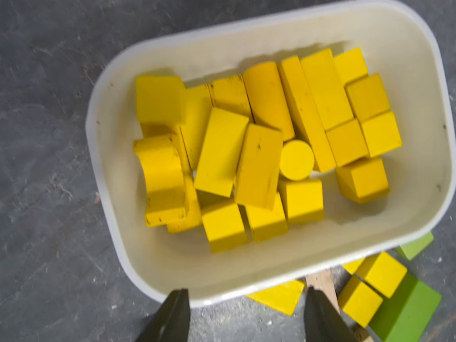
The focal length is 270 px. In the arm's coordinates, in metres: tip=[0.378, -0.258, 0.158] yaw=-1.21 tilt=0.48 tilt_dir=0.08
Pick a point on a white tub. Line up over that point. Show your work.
White tub: pixel (445, 154)
Spot straight below the gripper: (223, 224)
Gap right in the image ≈ 0.162 m
Gap up in the image ≈ 0.050 m
Image right, in the arm's axes = (cos(yaw), sin(yaw)) = (cos(-1.21), sin(-1.21)) = (0.353, -0.936)
Image up, in the arm's axes = (-sin(yaw), cos(yaw)) = (0.936, 0.353)
Move = gap right × image right + gap up × image up = 0.162 × (0.353, -0.936) + 0.050 × (0.936, 0.353) = (0.104, -0.134) m
Target = tip + move = (0.378, -0.258) + (0.104, -0.134) = (0.482, -0.392) m
Length of the move = √(0.104² + (-0.134)²) = 0.170 m
Lined up before moving (within 0.02 m)? 0.170 ≥ 0.02, so no
